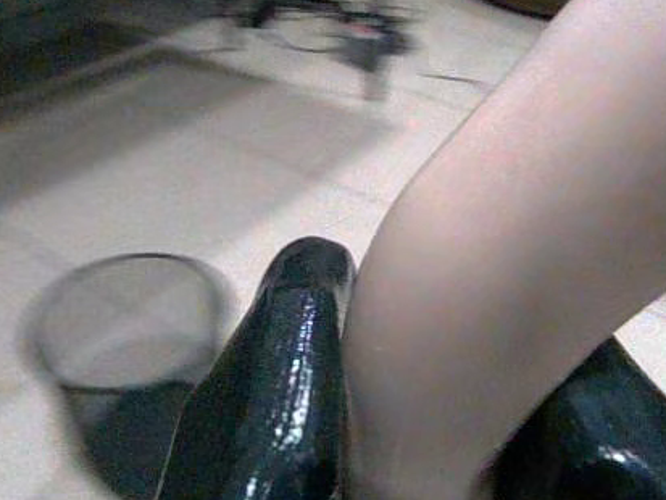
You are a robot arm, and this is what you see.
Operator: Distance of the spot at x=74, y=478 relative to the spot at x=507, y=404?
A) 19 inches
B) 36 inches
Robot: B) 36 inches
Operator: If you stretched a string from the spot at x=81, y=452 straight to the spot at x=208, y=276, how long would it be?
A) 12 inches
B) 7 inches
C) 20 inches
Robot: A) 12 inches
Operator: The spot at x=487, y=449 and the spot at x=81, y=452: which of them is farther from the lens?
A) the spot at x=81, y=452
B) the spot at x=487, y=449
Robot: A) the spot at x=81, y=452
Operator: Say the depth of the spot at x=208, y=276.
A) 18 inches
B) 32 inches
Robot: B) 32 inches
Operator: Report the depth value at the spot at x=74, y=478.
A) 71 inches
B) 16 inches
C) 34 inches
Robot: C) 34 inches
